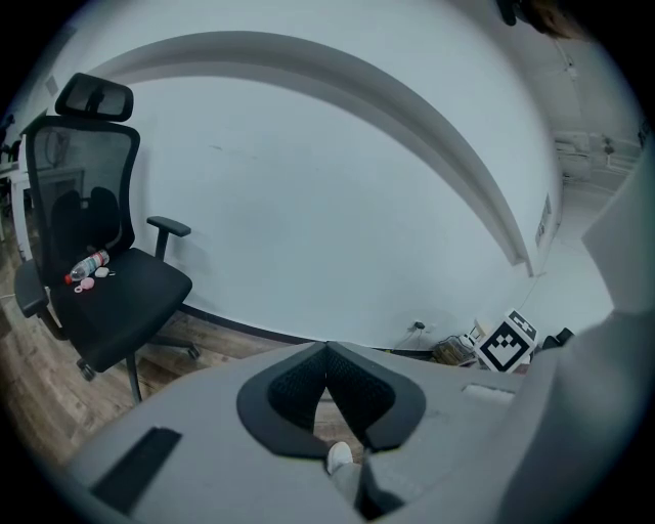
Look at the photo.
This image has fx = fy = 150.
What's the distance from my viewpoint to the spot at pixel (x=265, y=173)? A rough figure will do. 23 inches
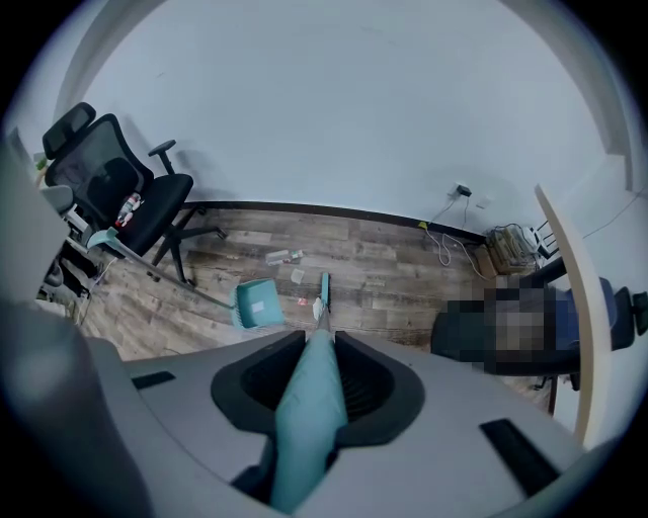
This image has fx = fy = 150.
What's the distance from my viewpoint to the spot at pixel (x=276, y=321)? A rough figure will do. 28 inches
